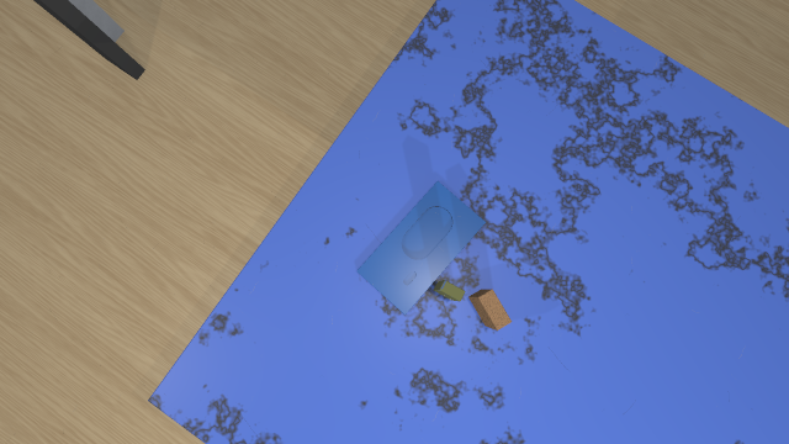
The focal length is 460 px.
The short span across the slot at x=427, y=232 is 5 centimeters.
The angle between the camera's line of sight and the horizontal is 81°.
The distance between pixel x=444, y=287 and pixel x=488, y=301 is 7 centimeters.
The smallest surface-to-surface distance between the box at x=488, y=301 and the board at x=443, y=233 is 6 centimeters.
